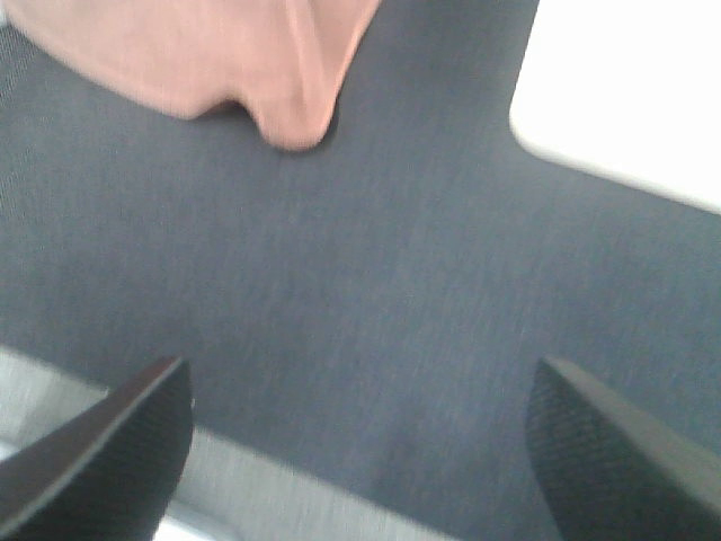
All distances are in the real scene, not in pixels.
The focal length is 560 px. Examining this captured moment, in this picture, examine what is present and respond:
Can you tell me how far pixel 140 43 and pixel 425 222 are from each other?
236 mm

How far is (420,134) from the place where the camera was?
378mm

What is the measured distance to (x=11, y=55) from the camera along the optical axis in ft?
1.275

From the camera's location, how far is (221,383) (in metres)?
0.321

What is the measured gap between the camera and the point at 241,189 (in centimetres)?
36.5

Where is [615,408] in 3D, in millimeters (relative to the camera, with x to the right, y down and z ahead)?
(41, 25, 92)

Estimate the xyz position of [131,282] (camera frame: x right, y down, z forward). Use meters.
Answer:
(-0.139, 0.019, 0.342)

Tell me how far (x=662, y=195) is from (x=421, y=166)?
156mm

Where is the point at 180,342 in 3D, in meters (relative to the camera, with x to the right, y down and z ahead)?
(-0.105, 0.053, 0.329)

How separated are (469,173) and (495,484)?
0.188m

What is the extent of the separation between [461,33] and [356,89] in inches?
3.56

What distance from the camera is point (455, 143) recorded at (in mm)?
377

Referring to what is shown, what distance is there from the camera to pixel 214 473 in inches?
12.18

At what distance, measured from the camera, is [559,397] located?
10.4 centimetres

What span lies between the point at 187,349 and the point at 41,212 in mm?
130

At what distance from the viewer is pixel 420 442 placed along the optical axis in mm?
316

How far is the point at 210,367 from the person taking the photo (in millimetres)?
324

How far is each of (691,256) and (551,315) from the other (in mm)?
101
